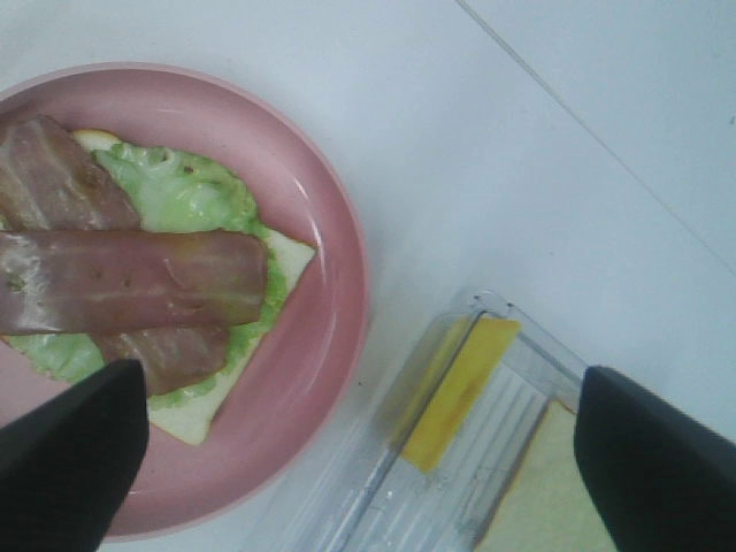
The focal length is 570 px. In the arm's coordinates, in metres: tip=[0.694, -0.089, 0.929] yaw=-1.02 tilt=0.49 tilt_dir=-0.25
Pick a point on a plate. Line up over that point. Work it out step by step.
Plate: at (288, 391)
Where the gripper would land: (238, 312)
Offset right in the picture ≈ 0.028 m
Offset up in the picture ≈ -0.044 m
Picture right, in the arm's axes = (cos(yaw), sin(yaw)) = (cos(-1.02), sin(-1.02)) = (0.523, -0.852)
Picture up, in the arm's axes = (-sin(yaw), cos(yaw)) = (0.852, 0.523)
Move = offset right × picture right + offset up × picture up = 0.028 × (0.523, -0.852) + (-0.044) × (0.852, 0.523) = (-0.023, -0.047) m
New position = tip + move = (0.694, -0.089) + (-0.023, -0.047) = (0.671, -0.136) m
Distance to move = √((-0.023)² + (-0.047)²) = 0.052 m
Lined up before moving (within 0.02 m)? 0.052 ≥ 0.02, so no
